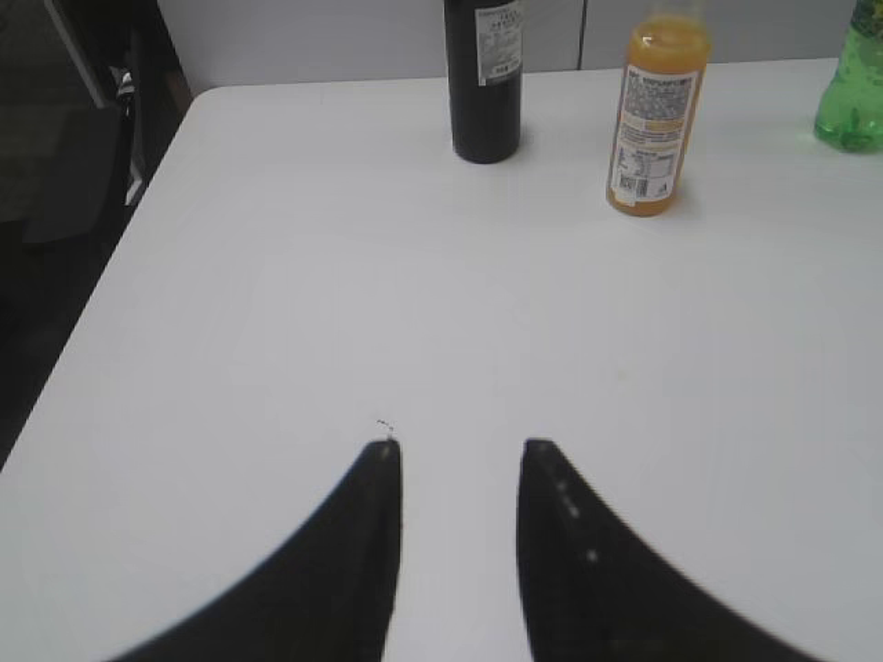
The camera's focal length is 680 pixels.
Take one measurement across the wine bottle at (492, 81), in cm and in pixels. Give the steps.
Actual size ≈ 5.6 cm
Edges: (449, 81), (520, 81)
Size in the image = 520 - 449 = 71 px
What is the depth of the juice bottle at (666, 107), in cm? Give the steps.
Actual size ≈ 4.8 cm
Edges: (621, 96), (692, 114)
Size in the image = √((692 - 621)² + (114 - 96)²) = 73 px
Depth = focal length × actual size / size in the image = 680 × 4.8 / 73 = 44.7 cm
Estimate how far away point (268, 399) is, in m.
0.42
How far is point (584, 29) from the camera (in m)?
0.64
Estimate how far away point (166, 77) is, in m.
0.73
